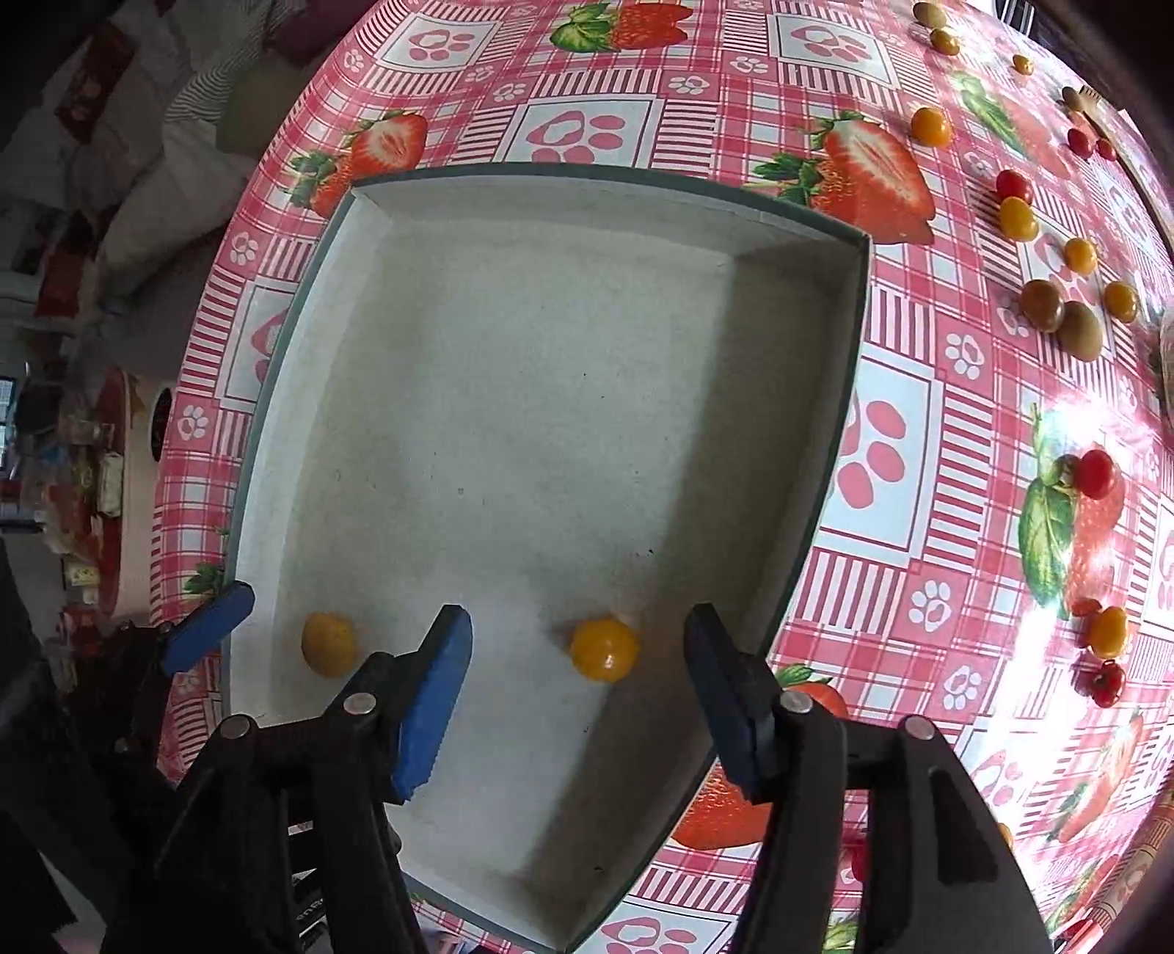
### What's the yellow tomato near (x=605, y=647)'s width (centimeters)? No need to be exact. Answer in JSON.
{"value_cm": 2}

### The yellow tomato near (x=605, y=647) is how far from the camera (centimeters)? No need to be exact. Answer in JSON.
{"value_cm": 13}

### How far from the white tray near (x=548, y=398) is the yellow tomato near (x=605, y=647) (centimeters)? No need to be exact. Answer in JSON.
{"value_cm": 9}

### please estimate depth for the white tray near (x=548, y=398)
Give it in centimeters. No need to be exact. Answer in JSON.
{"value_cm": 16}

